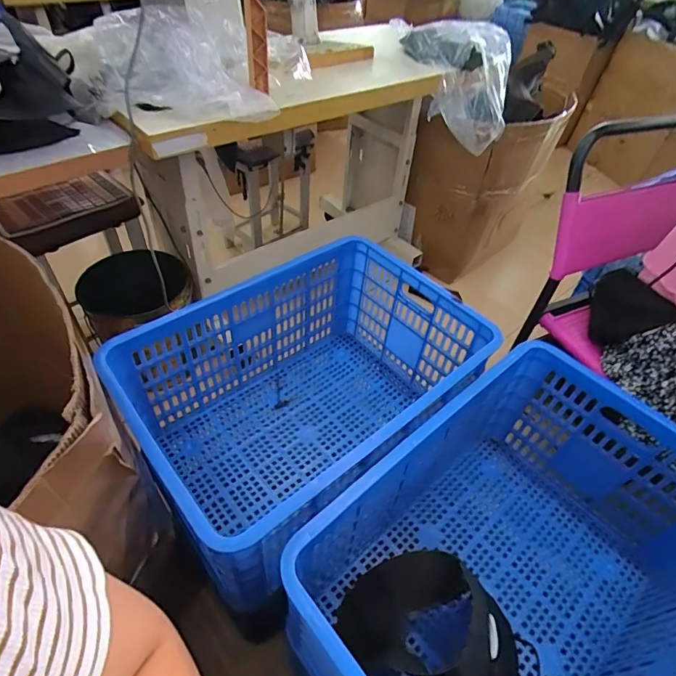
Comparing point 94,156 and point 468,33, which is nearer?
point 94,156

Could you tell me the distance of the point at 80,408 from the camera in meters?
0.495

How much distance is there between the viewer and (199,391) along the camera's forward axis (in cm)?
89.3

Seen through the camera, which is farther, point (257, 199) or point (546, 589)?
point (257, 199)

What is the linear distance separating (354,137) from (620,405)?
4.439 feet

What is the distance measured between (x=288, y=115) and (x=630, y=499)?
3.441 feet

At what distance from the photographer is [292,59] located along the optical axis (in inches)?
42.23

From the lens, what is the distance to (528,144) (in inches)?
59.66

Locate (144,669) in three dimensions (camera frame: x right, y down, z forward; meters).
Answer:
(-0.115, 0.197, 0.259)

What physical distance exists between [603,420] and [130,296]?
1.279m

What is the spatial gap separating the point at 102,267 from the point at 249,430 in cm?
71.7

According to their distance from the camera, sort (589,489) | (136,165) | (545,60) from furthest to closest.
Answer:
(545,60), (136,165), (589,489)

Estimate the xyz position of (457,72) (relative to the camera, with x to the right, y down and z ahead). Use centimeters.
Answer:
(35.7, -79.2, 127.7)

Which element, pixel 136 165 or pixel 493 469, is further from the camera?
pixel 136 165

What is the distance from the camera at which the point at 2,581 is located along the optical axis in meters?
0.187

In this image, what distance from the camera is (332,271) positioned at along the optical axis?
0.963 metres

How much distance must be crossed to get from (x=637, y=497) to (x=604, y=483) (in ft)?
0.172

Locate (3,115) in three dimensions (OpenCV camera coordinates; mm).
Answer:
(-545, -364, 702)

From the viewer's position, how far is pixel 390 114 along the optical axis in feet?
4.862

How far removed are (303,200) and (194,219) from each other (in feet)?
2.650

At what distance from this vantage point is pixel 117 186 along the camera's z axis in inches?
46.98

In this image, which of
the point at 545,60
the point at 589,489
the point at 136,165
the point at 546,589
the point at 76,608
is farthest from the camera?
the point at 545,60

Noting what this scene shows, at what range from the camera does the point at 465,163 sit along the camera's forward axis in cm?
151.3
